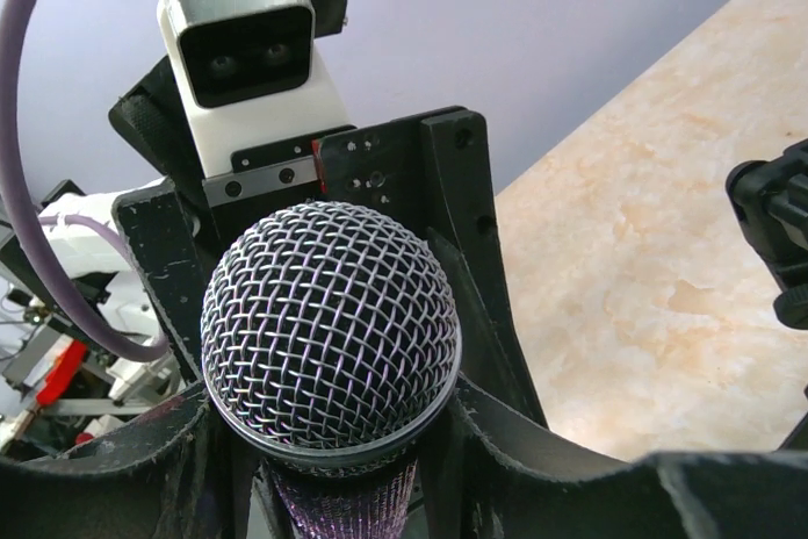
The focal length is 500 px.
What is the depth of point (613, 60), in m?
0.656
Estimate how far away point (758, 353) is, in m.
0.325
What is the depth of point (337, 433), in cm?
9.1
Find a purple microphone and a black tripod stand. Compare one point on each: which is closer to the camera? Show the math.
Purple microphone: pixel (333, 337), depth ≈ 8.7 cm
Black tripod stand: pixel (778, 188), depth ≈ 17.0 cm
Compare the depths: 8.7 < 17.0
Closer: purple microphone
